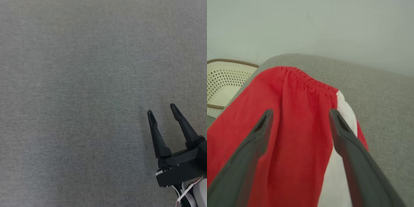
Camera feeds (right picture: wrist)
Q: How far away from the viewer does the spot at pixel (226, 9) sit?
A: 36.8 cm
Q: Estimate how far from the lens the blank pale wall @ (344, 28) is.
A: 35.0 cm
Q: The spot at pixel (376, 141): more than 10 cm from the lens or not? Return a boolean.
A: true
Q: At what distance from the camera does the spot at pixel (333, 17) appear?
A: 33.6 cm
